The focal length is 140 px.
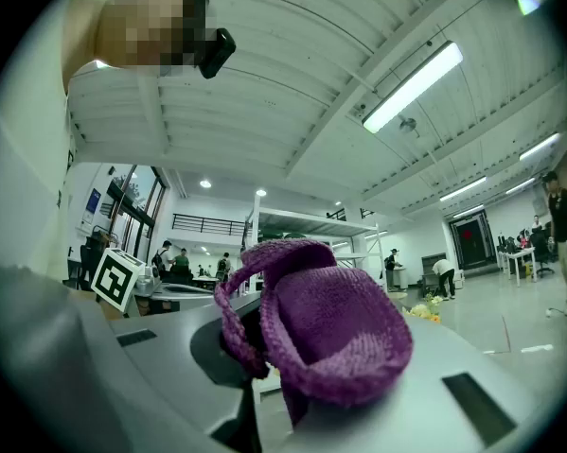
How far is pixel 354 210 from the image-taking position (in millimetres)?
2717

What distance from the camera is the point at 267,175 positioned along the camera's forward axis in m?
2.152

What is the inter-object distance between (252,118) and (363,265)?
9.200ft

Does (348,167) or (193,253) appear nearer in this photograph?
(348,167)

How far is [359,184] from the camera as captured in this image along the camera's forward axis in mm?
2695

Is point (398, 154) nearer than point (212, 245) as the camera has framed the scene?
Yes

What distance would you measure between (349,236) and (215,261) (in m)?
7.024

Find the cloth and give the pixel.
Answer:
(318, 329)

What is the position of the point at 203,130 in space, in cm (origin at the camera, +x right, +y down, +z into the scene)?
(-105.2, -122.5, 149.8)

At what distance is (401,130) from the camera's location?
3.386 ft

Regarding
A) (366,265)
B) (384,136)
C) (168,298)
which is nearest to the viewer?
(168,298)

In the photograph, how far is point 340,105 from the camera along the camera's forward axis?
1070 millimetres

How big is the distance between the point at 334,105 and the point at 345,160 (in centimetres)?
105.2

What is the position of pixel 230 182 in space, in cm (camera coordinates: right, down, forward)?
(-227.5, -188.2, 578.0)

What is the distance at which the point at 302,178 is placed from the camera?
96.05 inches

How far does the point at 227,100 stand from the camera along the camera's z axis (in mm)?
1169

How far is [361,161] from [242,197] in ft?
19.751

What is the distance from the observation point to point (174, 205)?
6350 mm
